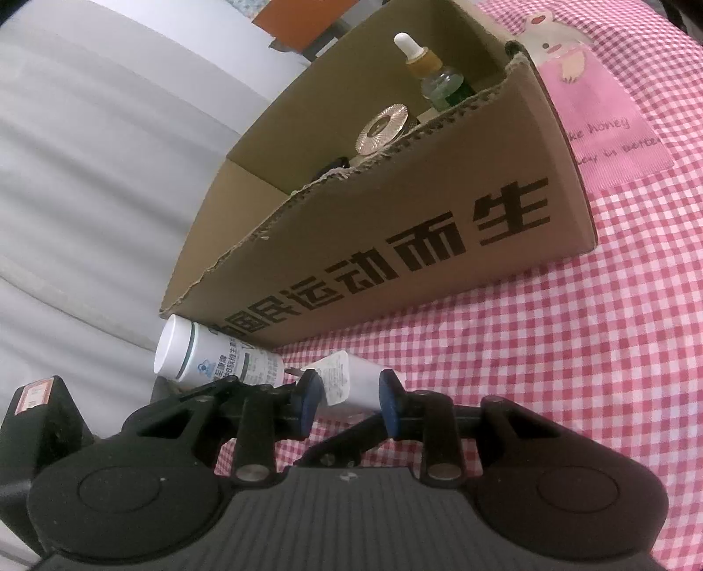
The camera is separated from the white capped bottle at column 211, row 360 by 22.9 centimetres.
Ranking the plug at column 351, row 386 and the spot at column 213, row 221 by depth, the farther comes out as the spot at column 213, row 221.
The distance from the camera to the spot at column 414, row 380 is 17.6 centimetres.
Comparing the spot at column 394, row 342 with the spot at column 319, row 205, the nearer to the camera is the spot at column 319, row 205.
A string stretched from the plug at column 351, row 386 to the white capped bottle at column 211, row 360 would measure 14.4 centimetres.
Relative to the camera, the spot at column 361, row 186 sits at a depth of 10.6 centimetres.
The camera is separated from the spot at column 391, row 265 by 15.3 centimetres.
